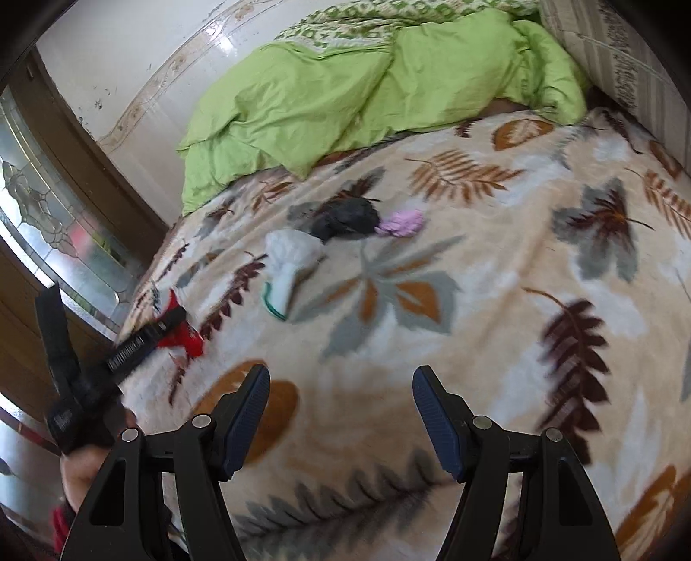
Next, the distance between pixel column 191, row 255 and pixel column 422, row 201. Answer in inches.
roughly 19 in

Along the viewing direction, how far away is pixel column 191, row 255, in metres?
roughly 0.52 m

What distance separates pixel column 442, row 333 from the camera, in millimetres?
roughly 186 mm

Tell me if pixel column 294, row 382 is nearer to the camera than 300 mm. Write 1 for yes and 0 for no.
1

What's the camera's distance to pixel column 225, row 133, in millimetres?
roughly 485 mm

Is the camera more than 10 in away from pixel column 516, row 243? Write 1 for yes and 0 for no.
0

